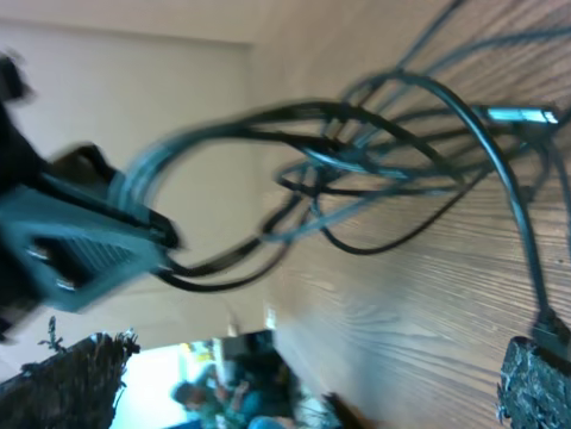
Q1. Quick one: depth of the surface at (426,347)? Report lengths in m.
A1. I'd estimate 0.402 m.

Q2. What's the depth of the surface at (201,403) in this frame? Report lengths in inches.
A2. Somewhere near 133.8 in.

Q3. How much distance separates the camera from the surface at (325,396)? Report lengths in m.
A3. Looks like 0.688 m.

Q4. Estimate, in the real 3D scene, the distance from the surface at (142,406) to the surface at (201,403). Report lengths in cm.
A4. About 50.4 cm.

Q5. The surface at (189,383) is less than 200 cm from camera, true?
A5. No

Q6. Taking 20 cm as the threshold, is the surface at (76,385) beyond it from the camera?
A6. No

